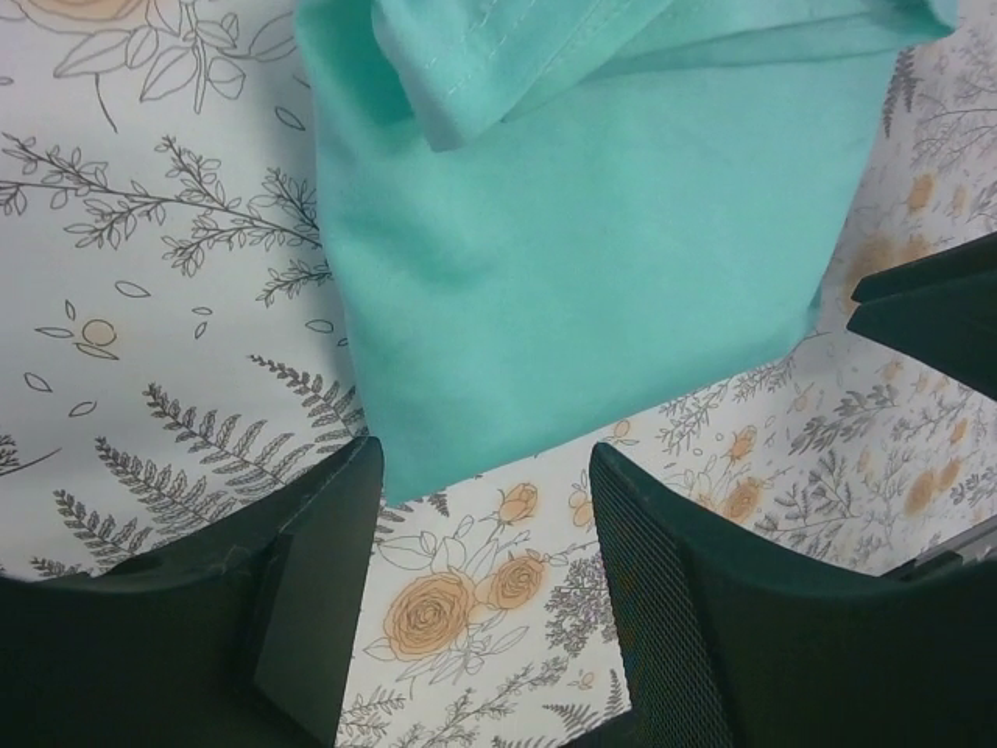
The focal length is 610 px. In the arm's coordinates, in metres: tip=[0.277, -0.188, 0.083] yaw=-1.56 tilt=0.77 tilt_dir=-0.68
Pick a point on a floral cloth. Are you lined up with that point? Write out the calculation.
Floral cloth: at (178, 381)
Spot straight below the gripper: (407, 402)
Error right in the picture: about -0.059 m
Error up in the picture: about 0.009 m
Picture right, in the arm's axes = (cos(yaw), sin(yaw)) = (cos(-1.56), sin(-1.56)) = (0.011, -1.000)
Picture up, in the arm's axes = (-sin(yaw), cos(yaw)) = (1.000, 0.011)
Move = error right * picture right + error up * picture up = -0.059 * (0.011, -1.000) + 0.009 * (1.000, 0.011) = (0.008, 0.059) m
New position = tip + move = (0.277, -0.188) + (0.008, 0.059) = (0.285, -0.129) m
Length of the move = sqrt(0.008^2 + 0.059^2) = 0.060 m
Lined up (within 0.02 m)? 0.060 >= 0.02, so no
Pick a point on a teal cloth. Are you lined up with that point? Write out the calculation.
Teal cloth: at (583, 198)
Spot straight below the gripper: (407, 402)
Error right in the picture: about 0.065 m
Error up in the picture: about 0.058 m
Picture right, in the arm's axes = (cos(yaw), sin(yaw)) = (cos(-1.56), sin(-1.56)) = (0.011, -1.000)
Picture up, in the arm's axes = (-sin(yaw), cos(yaw)) = (1.000, 0.011)
Move = error right * picture right + error up * picture up = 0.065 * (0.011, -1.000) + 0.058 * (1.000, 0.011) = (0.059, -0.064) m
New position = tip + move = (0.277, -0.188) + (0.059, -0.064) = (0.336, -0.252) m
Length of the move = sqrt(0.059^2 + (-0.064)^2) = 0.087 m
Lined up (within 0.02 m)? 0.087 >= 0.02, so no
